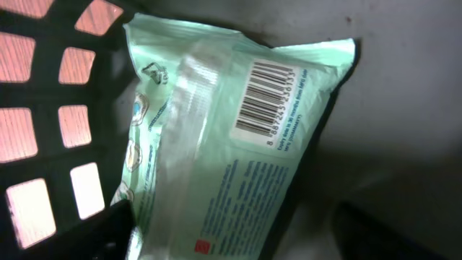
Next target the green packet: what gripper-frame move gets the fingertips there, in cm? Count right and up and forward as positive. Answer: (+0, +5, +0)
